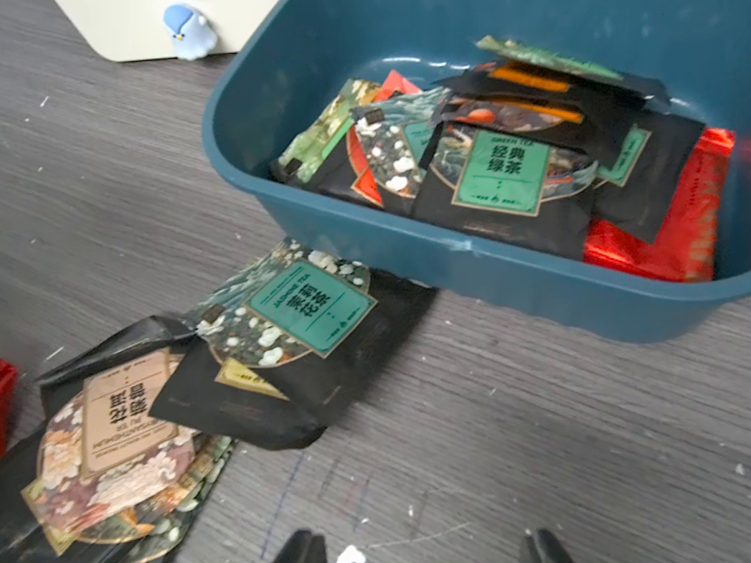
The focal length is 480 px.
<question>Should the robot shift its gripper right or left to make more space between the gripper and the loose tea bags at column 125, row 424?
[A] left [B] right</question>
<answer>B</answer>
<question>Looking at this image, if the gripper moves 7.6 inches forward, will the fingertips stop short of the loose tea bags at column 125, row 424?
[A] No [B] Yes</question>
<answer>A</answer>
